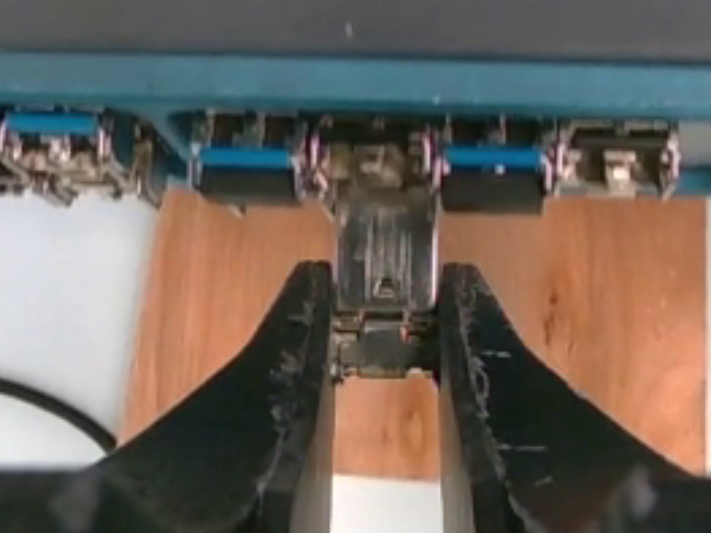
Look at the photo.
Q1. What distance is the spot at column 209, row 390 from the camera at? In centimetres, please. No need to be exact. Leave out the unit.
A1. 10

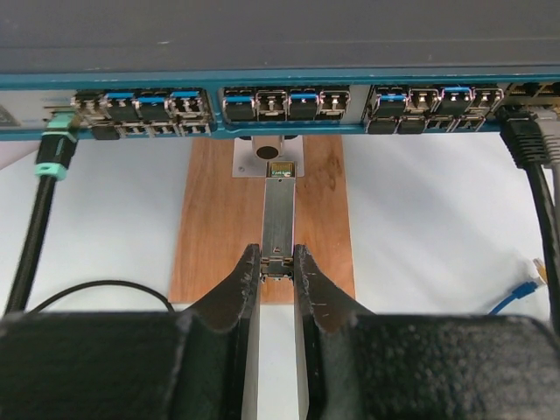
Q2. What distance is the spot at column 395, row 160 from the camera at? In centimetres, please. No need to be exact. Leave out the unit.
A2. 49

